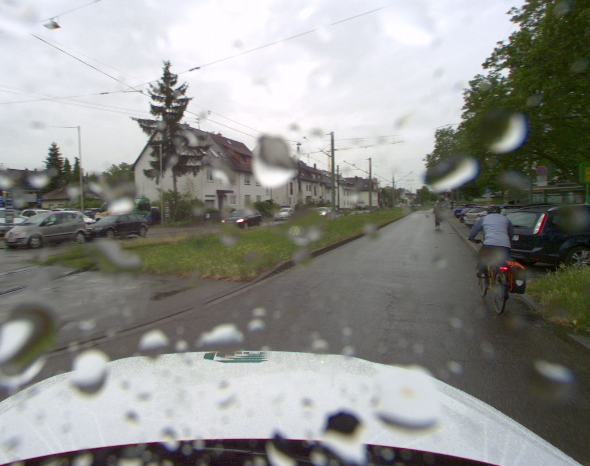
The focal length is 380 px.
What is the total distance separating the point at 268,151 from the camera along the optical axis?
71825 mm

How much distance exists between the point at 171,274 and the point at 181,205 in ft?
85.0

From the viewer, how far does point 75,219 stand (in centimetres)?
1692

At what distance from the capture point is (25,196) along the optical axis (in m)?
36.1

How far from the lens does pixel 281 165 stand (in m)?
69.4

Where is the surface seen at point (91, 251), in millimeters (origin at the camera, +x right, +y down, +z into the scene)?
(-6734, 640, 11768)

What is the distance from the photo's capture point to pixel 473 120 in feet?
111

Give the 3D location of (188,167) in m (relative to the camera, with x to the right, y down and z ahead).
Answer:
(-9.95, -5.95, 33.84)

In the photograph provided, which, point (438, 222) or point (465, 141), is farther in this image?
point (465, 141)

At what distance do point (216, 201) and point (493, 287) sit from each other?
40034mm

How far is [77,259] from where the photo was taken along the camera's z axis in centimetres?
987

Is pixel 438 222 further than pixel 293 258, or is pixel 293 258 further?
pixel 438 222

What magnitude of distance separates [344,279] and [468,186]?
70684 millimetres

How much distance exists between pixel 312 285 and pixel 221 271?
6.35 feet

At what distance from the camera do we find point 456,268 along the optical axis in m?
10.4

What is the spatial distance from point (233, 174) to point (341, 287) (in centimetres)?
4345

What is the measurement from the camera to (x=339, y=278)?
8.32m

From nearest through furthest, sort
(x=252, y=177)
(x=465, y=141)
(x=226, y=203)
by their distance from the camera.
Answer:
(x=465, y=141) < (x=226, y=203) < (x=252, y=177)

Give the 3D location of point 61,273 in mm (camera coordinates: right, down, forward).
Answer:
(-5513, 962, 8311)

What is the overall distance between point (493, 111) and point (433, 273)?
2443cm

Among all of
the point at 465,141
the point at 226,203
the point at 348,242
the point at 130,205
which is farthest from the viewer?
the point at 226,203

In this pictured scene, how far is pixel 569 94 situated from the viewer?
20753 millimetres
